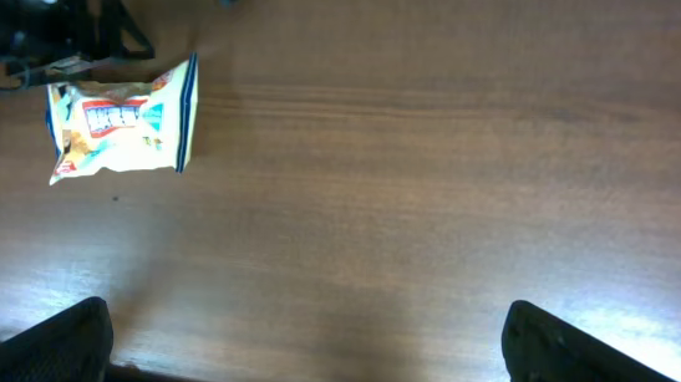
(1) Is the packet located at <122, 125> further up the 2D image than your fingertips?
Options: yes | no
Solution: yes
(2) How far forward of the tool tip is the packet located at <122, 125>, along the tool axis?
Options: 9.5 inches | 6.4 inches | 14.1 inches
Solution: 14.1 inches
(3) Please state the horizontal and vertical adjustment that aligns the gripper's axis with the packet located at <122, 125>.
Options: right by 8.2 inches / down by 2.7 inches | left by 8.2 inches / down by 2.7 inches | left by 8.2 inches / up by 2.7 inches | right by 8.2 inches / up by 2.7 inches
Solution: left by 8.2 inches / down by 2.7 inches
